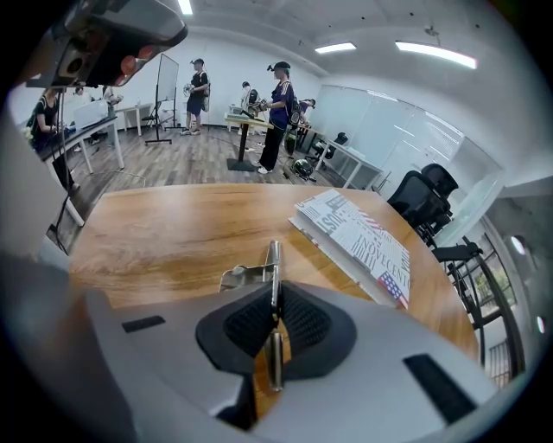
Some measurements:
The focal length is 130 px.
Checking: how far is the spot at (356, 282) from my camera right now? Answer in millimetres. Around 182 millimetres.
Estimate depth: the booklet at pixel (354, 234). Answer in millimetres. The booklet at pixel (354, 234) sits about 214 millimetres away.
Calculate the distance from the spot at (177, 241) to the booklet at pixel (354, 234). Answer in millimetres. About 282 millimetres, straight-line.
